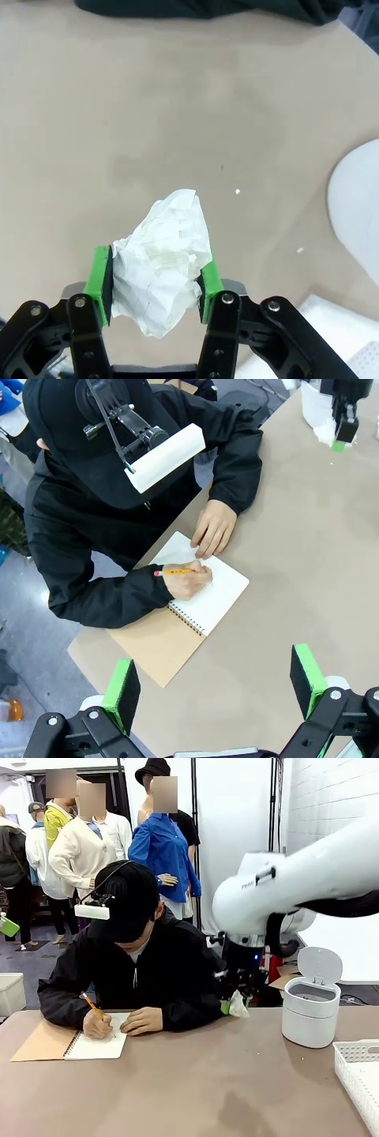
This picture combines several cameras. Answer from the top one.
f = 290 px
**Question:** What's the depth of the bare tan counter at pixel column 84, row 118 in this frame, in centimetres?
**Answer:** Around 27.5 cm.

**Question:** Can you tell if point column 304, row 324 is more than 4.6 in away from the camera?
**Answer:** no

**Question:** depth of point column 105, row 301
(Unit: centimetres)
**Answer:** It's about 10.9 cm away.

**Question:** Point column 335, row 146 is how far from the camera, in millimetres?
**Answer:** 281 mm from the camera.

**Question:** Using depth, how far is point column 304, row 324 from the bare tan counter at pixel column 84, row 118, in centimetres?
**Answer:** Just about 26.8 cm.

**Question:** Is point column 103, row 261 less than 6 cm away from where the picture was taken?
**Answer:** no

